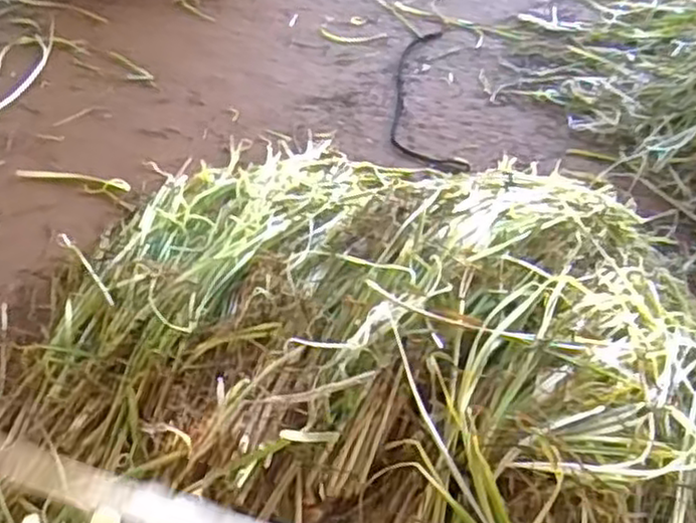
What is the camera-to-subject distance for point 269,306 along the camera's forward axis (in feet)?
2.69

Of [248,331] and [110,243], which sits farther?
[110,243]

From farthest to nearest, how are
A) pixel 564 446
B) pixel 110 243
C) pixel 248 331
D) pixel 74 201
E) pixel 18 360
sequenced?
pixel 74 201
pixel 110 243
pixel 18 360
pixel 248 331
pixel 564 446

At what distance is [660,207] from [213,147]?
78.8cm

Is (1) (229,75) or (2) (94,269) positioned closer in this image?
(2) (94,269)

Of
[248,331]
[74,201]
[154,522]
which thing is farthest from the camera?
[74,201]

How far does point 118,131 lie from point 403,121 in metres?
0.54

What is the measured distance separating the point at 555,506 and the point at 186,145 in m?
0.91

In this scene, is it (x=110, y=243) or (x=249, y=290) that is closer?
(x=249, y=290)

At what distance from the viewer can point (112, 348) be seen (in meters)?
0.90

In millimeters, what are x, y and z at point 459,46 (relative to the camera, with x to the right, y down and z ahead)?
(246, -476, 1618)

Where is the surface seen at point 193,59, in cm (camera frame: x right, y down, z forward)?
(-32.7, -42.7, 154.5)

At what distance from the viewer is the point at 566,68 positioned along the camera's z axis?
1.54m

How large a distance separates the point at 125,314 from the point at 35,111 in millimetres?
695

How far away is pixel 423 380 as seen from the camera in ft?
2.45

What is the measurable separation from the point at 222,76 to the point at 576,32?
0.81 m

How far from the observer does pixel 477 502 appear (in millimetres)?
688

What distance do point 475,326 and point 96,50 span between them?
1.18m

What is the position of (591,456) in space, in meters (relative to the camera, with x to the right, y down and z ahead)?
(0.247, 0.197, 0.738)

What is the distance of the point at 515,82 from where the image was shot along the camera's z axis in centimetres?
151.6

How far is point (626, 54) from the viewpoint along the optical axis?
1.57 meters

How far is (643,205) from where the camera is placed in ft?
4.09

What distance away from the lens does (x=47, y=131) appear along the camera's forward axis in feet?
4.52
